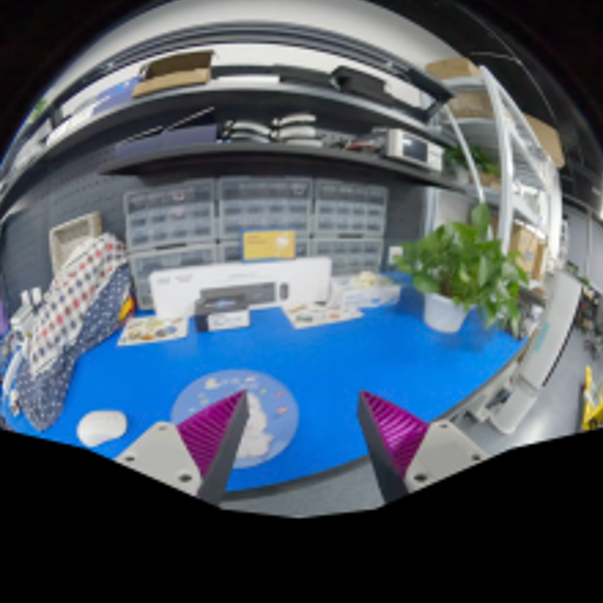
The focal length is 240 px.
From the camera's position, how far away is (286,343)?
1.831ft

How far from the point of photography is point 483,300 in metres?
0.456

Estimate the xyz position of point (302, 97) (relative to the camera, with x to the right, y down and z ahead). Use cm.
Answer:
(0.6, -61.8, 52.3)

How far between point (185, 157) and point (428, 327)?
0.808 m

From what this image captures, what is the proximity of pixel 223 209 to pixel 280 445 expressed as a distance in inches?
23.30

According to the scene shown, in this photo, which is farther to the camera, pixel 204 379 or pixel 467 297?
pixel 467 297

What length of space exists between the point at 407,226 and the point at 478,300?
0.635m

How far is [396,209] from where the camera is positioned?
0.953 m

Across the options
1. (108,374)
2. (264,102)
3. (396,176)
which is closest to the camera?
(108,374)

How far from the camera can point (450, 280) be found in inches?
21.73

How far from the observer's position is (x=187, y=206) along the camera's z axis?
579 mm

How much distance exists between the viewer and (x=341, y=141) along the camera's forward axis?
0.756 metres

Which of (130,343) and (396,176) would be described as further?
(396,176)

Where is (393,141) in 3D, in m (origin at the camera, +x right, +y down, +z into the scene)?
(0.254, -0.441, 0.514)

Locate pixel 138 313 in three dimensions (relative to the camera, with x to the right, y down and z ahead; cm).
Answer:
(-52.2, 4.0, 63.8)

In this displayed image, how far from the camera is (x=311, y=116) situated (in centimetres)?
52.4

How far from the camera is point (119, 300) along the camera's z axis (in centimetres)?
53.5

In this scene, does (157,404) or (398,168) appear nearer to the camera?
(157,404)

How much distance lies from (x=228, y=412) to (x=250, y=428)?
0.255 meters

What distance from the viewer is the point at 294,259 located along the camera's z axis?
72.0 cm

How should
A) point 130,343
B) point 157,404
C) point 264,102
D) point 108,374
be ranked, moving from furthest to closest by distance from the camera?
1. point 264,102
2. point 130,343
3. point 108,374
4. point 157,404

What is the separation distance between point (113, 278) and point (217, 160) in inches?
19.12

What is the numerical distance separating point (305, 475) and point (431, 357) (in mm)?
408
